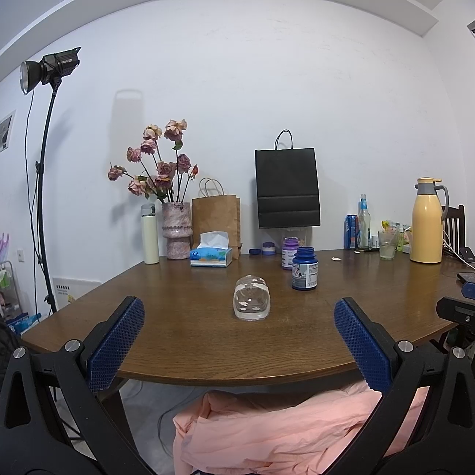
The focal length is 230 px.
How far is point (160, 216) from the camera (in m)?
0.97
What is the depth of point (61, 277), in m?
1.05
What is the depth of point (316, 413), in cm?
19.5
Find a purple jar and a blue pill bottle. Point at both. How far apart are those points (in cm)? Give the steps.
Purple jar: pixel (291, 243), depth ≈ 70.7 cm
Blue pill bottle: pixel (304, 271), depth ≈ 50.3 cm
Difference across the image ≈ 5.9 cm
Depth difference = 70.7 - 50.3 = 20.4 cm
Straight-line distance = √(difference across the image² + depth difference²) = √(5.9² + 20.4²) = 21.2 cm
